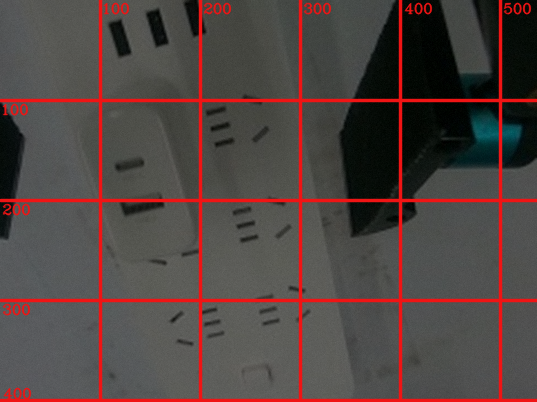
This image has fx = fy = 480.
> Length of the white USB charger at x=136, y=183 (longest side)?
approximately 45mm
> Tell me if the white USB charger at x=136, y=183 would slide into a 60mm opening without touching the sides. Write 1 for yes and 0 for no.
1
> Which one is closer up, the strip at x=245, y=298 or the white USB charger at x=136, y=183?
the white USB charger
